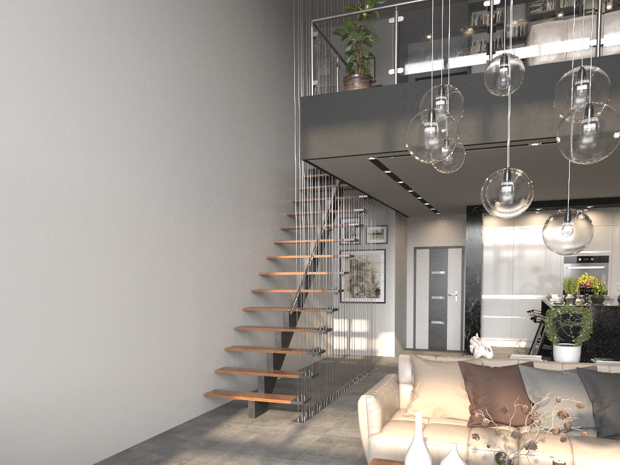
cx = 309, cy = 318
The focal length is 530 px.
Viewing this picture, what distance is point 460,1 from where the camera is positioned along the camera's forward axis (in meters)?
8.68

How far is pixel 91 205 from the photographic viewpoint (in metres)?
4.22

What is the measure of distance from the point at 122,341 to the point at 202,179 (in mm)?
2102

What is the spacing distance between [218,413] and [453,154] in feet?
13.1

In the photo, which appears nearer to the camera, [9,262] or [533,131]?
[9,262]

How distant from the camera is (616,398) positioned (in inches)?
145

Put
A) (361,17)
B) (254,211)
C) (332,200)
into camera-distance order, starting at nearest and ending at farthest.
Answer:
(361,17), (332,200), (254,211)

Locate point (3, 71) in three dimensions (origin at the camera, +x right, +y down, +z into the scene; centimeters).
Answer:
(-200, -162, 347)

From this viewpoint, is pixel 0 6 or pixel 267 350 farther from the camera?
pixel 267 350

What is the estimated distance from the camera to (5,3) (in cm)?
347

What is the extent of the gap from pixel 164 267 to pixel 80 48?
76.3 inches

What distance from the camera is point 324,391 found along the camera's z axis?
20.6 feet

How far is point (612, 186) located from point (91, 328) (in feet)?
21.7

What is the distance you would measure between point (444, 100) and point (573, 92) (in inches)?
21.9

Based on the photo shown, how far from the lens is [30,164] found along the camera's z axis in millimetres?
3675

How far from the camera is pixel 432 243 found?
1050 centimetres

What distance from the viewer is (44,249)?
12.5 ft

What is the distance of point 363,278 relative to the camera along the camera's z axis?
9805 millimetres

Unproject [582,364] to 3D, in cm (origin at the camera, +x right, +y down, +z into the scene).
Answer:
(212, 36, 413)

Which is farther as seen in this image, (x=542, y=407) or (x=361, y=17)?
(x=361, y=17)

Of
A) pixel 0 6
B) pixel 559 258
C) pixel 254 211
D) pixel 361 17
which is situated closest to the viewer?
pixel 0 6

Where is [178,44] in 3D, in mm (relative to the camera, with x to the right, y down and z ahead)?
(-1303, -2727, 5269)

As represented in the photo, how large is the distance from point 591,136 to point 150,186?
3.87 meters
